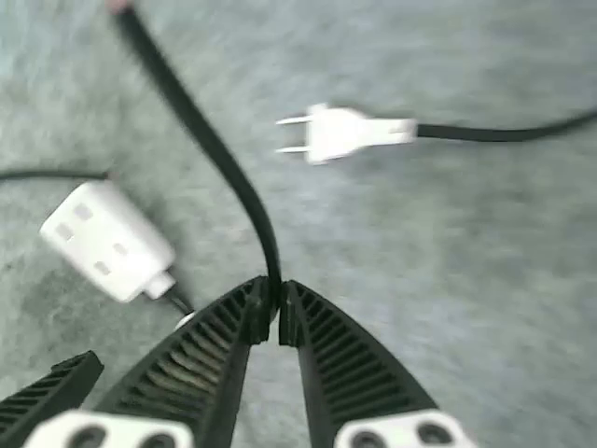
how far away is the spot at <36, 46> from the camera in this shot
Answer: 20.3 centimetres
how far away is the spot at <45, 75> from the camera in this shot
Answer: 20.4 centimetres
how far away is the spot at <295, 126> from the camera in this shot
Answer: 18.8 centimetres
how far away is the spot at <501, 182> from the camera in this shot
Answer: 17.8 centimetres
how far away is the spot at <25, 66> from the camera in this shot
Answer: 20.5 centimetres
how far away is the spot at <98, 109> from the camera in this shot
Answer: 20.1 centimetres
